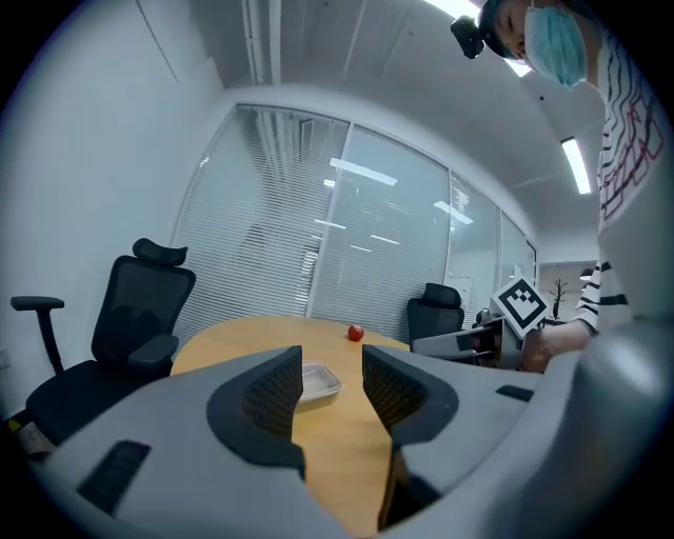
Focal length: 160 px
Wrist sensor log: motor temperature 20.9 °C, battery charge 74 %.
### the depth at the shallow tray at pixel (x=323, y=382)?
35.0 centimetres

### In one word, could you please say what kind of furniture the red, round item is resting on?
Table

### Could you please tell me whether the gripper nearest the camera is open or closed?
It is open.

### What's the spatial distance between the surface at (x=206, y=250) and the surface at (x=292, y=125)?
126.9 centimetres

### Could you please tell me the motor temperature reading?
The motor temperature reading is 20.9 °C.

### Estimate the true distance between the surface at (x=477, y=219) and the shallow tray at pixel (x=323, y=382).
228.3 centimetres

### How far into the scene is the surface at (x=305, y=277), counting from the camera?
109.4 centimetres

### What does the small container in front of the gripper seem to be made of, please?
It seems to be made of clear or whitish plastic.

